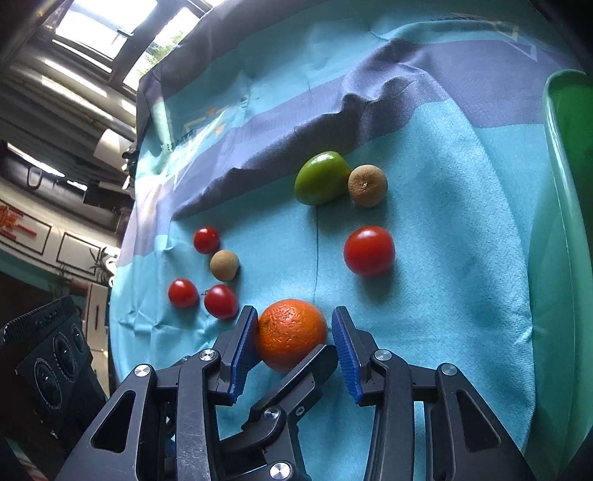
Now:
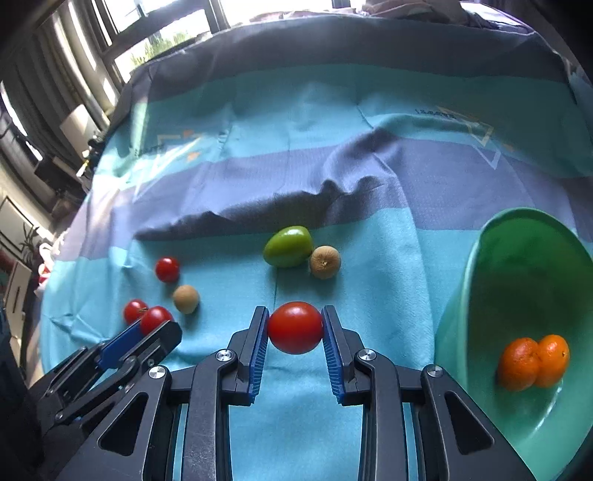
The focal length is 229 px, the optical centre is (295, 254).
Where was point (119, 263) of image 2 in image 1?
[161, 248]
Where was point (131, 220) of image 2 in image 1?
[173, 207]
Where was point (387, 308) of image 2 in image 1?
[456, 229]
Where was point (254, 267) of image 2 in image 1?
[292, 213]
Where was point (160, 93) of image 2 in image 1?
[173, 88]
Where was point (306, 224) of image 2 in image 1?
[337, 149]
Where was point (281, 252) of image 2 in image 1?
[312, 185]
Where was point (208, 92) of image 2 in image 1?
[216, 69]
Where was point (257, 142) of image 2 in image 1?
[276, 93]
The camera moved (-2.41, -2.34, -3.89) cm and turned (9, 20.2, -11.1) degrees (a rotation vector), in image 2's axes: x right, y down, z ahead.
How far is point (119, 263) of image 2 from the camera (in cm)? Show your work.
Same point in image 1: (161, 248)
Lens distortion: too large to triangulate
Depth by eye ≈ 21.1 cm
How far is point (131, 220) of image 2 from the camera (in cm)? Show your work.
Same point in image 1: (173, 207)
Lens distortion: too large to triangulate
Depth by eye ≈ 29.1 cm
